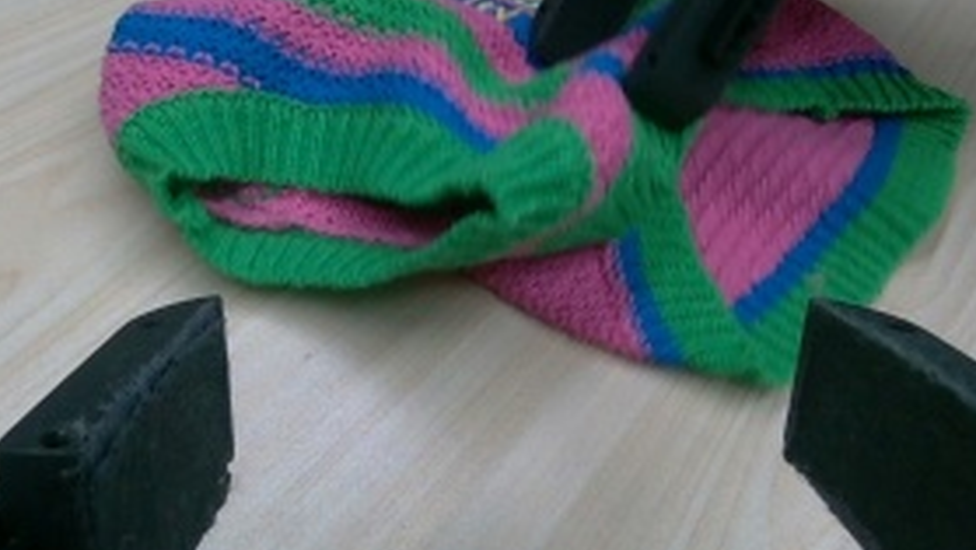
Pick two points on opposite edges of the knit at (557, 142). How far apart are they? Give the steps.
Actual span: about 21.7 cm
Opposite edges: (111, 53), (934, 217)
Span in pixels = sqrt((934 - 111)^2 + (217 - 53)^2) = 839 px
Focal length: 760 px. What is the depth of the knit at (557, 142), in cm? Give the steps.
Depth = focal length * actual span / span in pixels = 760 * 21.7 / 839 = 19.7 cm
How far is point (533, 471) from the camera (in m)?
0.158
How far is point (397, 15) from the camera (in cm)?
19.6
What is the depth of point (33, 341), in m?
0.166
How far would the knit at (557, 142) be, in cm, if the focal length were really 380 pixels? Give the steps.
Depth = focal length * actual span / span in pixels = 380 * 21.7 / 839 = 9.8 cm
